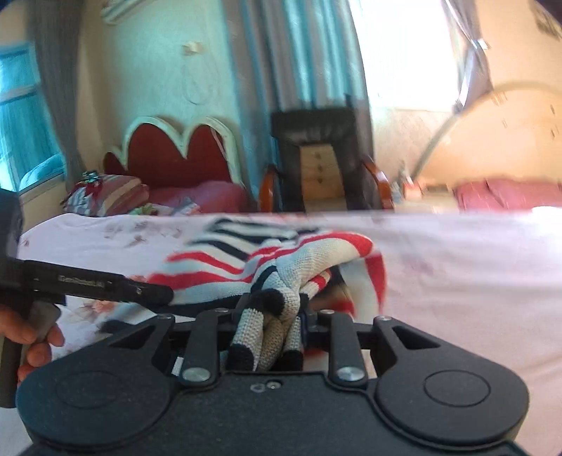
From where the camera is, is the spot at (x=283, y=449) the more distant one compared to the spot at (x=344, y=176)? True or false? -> false
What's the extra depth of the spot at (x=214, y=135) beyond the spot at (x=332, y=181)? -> 0.28 metres
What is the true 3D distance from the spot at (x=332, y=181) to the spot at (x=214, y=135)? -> 0.83 metres
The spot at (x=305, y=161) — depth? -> 1.26 metres
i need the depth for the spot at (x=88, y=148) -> 1.81 metres
